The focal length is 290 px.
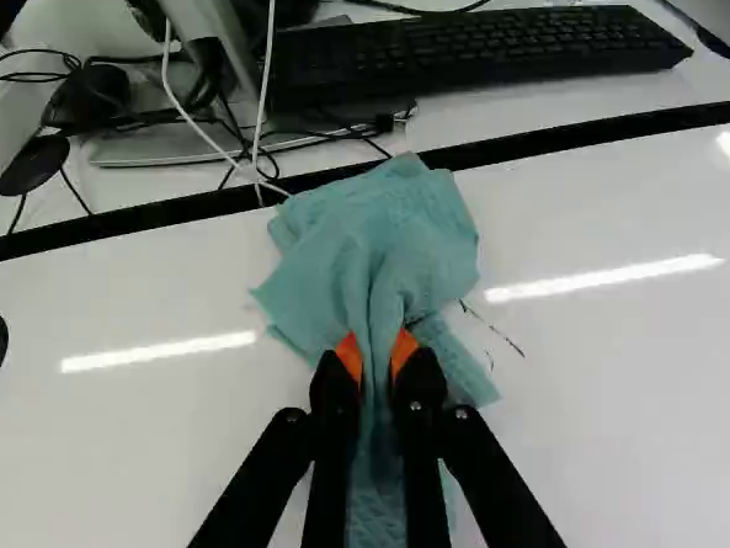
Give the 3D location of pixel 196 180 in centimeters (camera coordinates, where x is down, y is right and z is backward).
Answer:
(-9.1, -16.4, -29.8)

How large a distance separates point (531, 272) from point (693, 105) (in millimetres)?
274

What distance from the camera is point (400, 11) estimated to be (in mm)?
398

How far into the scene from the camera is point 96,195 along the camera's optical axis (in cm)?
30.2

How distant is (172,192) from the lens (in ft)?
0.962

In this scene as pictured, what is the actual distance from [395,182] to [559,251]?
0.467ft

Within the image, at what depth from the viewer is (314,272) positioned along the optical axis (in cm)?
19.3

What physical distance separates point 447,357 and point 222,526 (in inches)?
5.40

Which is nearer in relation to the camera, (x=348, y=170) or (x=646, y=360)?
(x=646, y=360)

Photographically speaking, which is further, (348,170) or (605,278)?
(348,170)

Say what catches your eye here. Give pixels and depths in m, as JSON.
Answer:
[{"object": "keyboard", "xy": [477, 51], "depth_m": 0.299}, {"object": "green towel", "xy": [372, 246], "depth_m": 0.187}]

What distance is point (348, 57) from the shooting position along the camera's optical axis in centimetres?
30.8

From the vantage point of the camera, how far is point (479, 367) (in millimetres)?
180

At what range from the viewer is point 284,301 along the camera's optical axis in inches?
7.99

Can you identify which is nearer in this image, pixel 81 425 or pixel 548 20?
pixel 81 425

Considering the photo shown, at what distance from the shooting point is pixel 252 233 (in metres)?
0.268

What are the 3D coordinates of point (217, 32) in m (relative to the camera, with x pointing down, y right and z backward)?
(-0.184, -0.112, -0.234)

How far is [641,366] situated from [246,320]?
28.3cm
